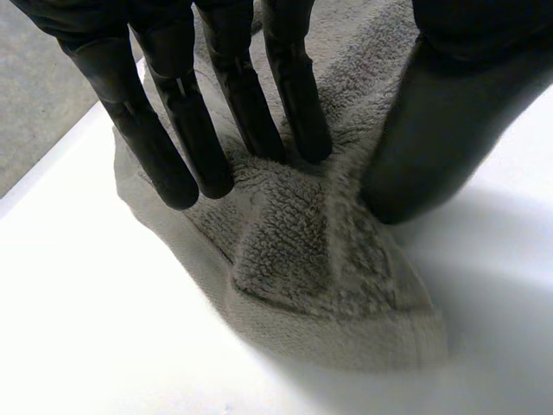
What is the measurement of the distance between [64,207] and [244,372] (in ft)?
0.972

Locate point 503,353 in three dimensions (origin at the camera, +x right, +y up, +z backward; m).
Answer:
(0.059, -0.037, -0.088)

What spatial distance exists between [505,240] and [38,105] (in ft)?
2.358

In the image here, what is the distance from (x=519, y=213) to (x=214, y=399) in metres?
0.119

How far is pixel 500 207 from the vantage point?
0.374 ft

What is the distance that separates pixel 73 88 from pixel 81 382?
625 millimetres

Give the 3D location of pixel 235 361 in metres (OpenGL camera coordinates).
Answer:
(-0.015, -0.053, -0.119)

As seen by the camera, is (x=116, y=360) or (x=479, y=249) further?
(x=116, y=360)

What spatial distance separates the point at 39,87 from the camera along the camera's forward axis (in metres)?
0.588

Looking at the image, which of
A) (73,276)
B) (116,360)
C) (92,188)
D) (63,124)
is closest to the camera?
(116,360)

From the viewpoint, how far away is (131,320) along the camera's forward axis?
0.162 m

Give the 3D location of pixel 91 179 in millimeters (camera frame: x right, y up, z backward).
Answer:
(-185, 31, -335)

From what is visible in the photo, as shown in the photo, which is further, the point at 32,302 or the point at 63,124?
the point at 63,124

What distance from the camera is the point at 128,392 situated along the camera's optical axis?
5.33 inches

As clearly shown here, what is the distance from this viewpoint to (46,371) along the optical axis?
0.176m

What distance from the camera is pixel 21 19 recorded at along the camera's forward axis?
55.6 centimetres

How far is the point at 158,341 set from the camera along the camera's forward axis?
144 millimetres

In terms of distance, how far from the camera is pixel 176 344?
138mm

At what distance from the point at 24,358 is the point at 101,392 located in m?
0.089

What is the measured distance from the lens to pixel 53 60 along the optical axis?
593 mm

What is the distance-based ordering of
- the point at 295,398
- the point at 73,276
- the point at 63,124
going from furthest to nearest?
1. the point at 63,124
2. the point at 73,276
3. the point at 295,398

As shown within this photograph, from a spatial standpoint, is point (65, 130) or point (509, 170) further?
point (65, 130)

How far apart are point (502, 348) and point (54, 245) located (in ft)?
1.015
